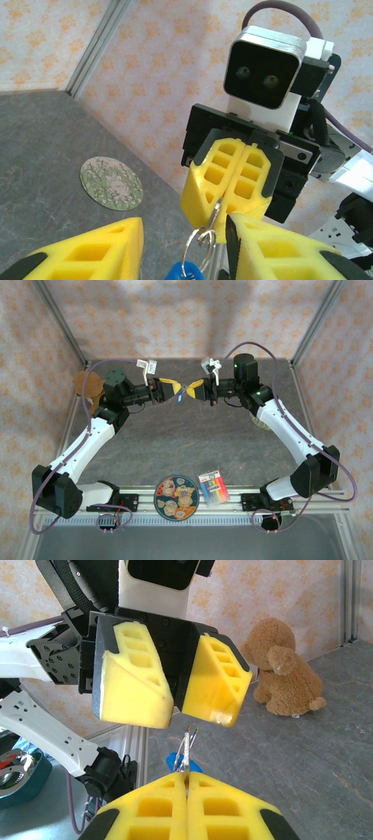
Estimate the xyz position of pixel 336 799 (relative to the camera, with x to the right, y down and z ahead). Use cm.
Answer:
(24.8, 17.0, 38.1)

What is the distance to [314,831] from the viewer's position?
14.05 inches

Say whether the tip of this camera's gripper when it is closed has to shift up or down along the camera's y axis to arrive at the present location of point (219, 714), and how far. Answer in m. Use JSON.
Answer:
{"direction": "up", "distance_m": 0.026}

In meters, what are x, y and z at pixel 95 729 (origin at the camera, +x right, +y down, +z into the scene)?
(-0.342, 0.115, 0.836)

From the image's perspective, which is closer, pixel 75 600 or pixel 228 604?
pixel 75 600

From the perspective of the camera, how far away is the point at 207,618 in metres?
0.664

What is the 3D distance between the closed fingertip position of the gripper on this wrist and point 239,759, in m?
0.449

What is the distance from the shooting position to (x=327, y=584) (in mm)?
647

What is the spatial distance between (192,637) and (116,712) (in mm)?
84

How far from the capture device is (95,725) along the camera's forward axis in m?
0.826

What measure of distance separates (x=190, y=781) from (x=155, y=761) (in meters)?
0.560

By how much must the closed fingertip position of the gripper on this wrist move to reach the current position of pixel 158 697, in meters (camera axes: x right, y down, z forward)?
(-0.013, -0.035, 0.001)

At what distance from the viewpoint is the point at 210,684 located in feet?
0.438

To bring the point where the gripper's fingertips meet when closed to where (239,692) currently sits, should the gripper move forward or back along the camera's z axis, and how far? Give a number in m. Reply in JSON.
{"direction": "forward", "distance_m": 0.024}

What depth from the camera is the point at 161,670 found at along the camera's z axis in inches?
4.15

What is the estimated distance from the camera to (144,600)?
15.0 centimetres

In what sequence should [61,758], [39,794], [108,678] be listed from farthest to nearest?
1. [39,794]
2. [61,758]
3. [108,678]

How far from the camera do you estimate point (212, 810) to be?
74mm

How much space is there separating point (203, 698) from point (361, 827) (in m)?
0.374

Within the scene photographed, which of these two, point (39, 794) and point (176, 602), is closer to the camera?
point (176, 602)

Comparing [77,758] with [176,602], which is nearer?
[176,602]

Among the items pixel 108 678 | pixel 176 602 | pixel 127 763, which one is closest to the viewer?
pixel 108 678

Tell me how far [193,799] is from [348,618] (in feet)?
2.731

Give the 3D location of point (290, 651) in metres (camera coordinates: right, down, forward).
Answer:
(0.196, -0.090, 0.440)

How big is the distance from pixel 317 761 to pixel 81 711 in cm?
71.6

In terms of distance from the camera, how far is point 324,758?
1.453 feet

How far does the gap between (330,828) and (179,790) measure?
1.300ft
